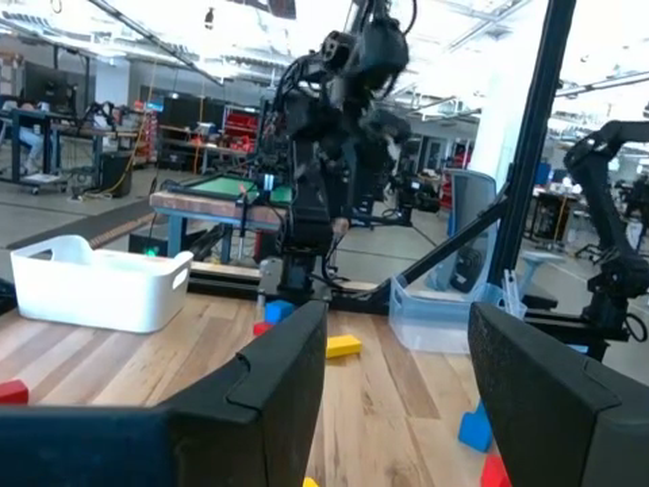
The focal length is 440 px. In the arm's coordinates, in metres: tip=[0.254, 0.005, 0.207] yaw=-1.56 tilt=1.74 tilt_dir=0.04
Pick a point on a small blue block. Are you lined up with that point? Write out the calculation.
Small blue block: pixel (475, 430)
Going straight down, the gripper lands: below the image
Gap right in the image ~ 0.130 m
Gap up in the image ~ 0.293 m
Image right, in the arm's axes = (cos(yaw), sin(yaw)) = (cos(-1.56), sin(-1.56)) = (0.011, -1.000)
Image up, in the arm's axes = (-sin(yaw), cos(yaw)) = (1.000, 0.011)
Move = gap right * image right + gap up * image up = 0.130 * (0.011, -1.000) + 0.293 * (1.000, 0.011) = (0.294, -0.127) m
Goal = tip + move = (0.254, 0.005) + (0.294, -0.127) = (0.548, -0.122) m
Length of the move = sqrt(0.294**2 + (-0.127)**2) = 0.320 m
Lined up (within 0.02 m)? 0.320 >= 0.02, so no
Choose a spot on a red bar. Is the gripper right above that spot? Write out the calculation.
Red bar: pixel (8, 392)
Going straight down, the gripper lands: below the image
Gap right in the image ~ -0.296 m
Gap up in the image ~ 0.245 m
Image right, in the arm's axes = (cos(yaw), sin(yaw)) = (cos(-1.56), sin(-1.56)) = (0.011, -1.000)
Image up, in the arm's axes = (-sin(yaw), cos(yaw)) = (1.000, 0.011)
Move = gap right * image right + gap up * image up = -0.296 * (0.011, -1.000) + 0.245 * (1.000, 0.011) = (0.242, 0.299) m
Goal = tip + move = (0.254, 0.005) + (0.242, 0.299) = (0.496, 0.304) m
Length of the move = sqrt(0.242**2 + 0.299**2) = 0.385 m
Lined up (within 0.02 m)? 0.385 >= 0.02, so no
